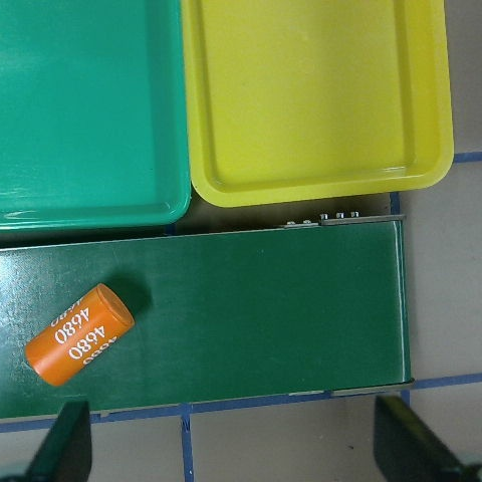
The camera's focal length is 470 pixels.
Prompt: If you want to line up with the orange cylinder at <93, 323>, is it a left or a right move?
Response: Hmm, left.

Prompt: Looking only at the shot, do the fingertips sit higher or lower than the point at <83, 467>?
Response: In the shot, the fingertips appear higher than the point at <83, 467>.

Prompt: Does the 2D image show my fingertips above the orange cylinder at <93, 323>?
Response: No.

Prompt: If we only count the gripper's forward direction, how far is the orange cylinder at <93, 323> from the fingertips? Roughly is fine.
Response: Looks like 22 centimeters.

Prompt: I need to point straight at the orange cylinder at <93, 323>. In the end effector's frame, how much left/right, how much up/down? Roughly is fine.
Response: Go 9 centimeters to the left and 3 centimeters down.

